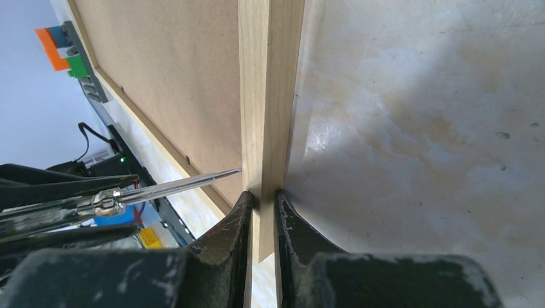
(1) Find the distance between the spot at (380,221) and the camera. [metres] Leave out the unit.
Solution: 0.102
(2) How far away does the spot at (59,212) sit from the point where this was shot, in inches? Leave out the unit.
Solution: 4.7
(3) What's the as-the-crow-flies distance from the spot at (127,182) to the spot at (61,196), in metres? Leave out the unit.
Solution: 0.028
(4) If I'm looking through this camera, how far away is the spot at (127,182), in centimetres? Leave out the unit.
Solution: 14.1
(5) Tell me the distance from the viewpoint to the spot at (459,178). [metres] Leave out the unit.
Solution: 0.073
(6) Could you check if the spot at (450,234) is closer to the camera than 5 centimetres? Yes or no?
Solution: No.
